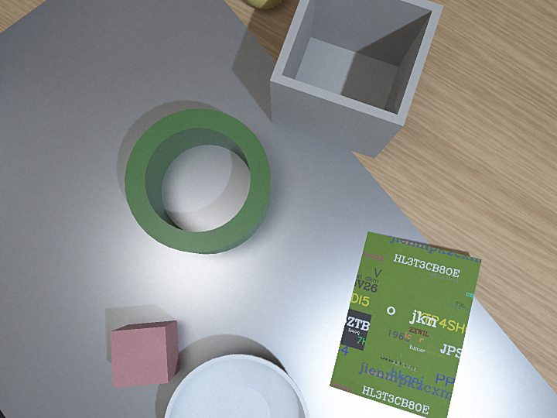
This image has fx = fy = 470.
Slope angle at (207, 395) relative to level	29°
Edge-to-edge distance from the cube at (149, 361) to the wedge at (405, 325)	12 cm
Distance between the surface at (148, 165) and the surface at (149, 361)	14 cm
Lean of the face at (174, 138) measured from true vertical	1°
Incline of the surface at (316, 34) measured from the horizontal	89°
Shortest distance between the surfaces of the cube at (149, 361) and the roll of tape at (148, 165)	5 cm
